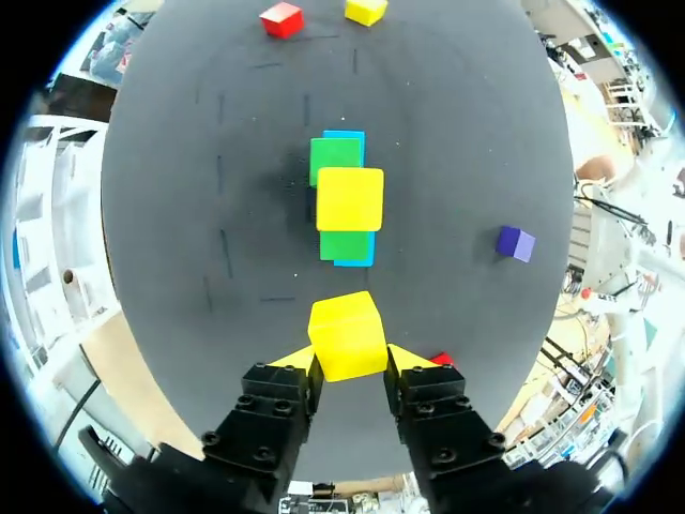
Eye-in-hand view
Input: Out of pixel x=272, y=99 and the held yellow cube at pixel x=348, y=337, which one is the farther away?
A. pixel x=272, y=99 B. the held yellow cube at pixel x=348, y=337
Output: A
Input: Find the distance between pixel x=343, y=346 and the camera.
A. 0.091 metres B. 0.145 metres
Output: A
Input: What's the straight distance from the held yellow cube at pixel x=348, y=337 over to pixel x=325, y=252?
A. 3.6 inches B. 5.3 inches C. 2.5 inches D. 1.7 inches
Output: C
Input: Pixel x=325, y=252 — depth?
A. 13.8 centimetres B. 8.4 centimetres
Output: A
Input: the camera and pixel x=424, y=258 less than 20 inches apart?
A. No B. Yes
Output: B
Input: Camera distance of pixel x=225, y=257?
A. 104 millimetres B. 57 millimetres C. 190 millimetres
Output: C
